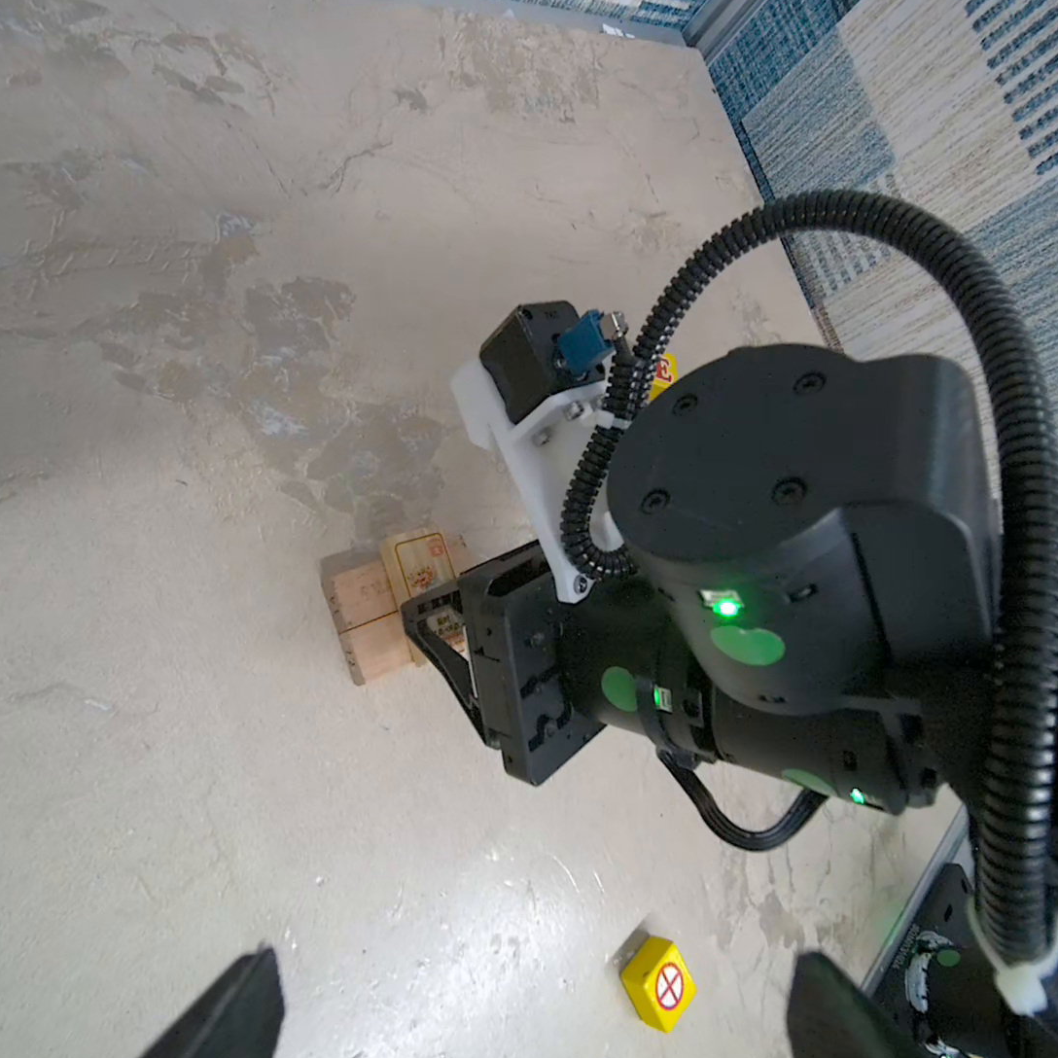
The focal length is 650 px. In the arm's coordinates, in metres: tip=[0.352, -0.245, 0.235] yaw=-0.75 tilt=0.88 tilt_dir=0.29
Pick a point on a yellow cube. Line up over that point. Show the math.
Yellow cube: at (660, 982)
Going straight down, the gripper lands at: (251, 804)
Error right in the picture ≈ 0.207 m
Error up in the picture ≈ -0.093 m
Picture right, in the arm's axes = (cos(yaw), sin(yaw)) = (cos(-0.75), sin(-0.75)) = (0.732, -0.682)
Picture up, in the arm's axes = (-sin(yaw), cos(yaw)) = (0.682, 0.732)
Move = error right × picture right + error up × picture up = 0.207 × (0.732, -0.682) + (-0.093) × (0.682, 0.732) = (0.088, -0.209) m
Target = tip + move = (0.352, -0.245) + (0.088, -0.209) = (0.440, -0.454) m
Distance to move = √(0.088² + (-0.209)²) = 0.227 m
Lined up before the move (within 0.02 m)? 0.227 ≥ 0.02, so no
